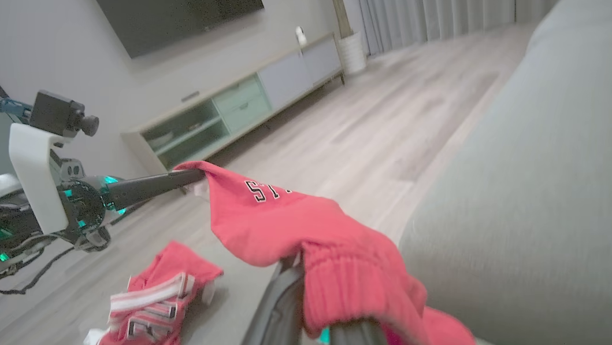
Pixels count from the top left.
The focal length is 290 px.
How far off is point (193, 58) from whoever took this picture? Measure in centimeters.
about 238 centimetres
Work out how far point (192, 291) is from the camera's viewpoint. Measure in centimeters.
about 40 centimetres
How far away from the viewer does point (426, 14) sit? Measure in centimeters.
about 330 centimetres
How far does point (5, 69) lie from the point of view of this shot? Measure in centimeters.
about 164 centimetres
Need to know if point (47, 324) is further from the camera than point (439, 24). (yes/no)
no
